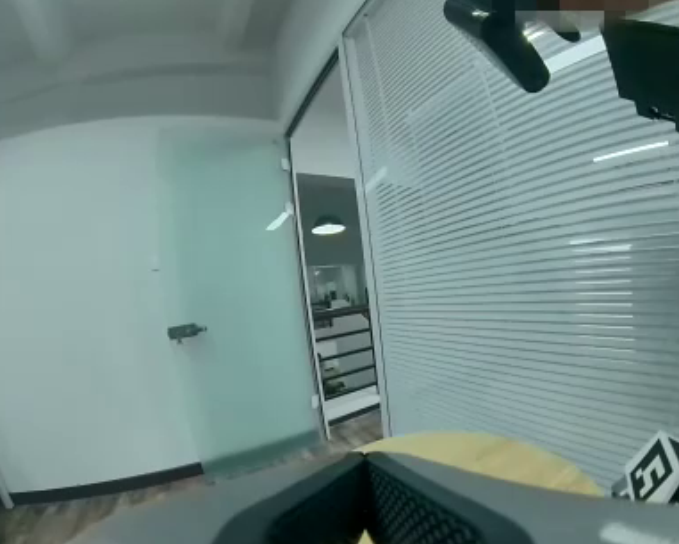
How far is pixel <351, 84> from where the picture was taken? Answer in m. Number only. 1.07
How far is pixel <168, 127> located from pixel <198, 170>? Answer in m. Number only. 0.39
Camera distance of pixel <562, 352>? Answer in m. Number only. 0.45
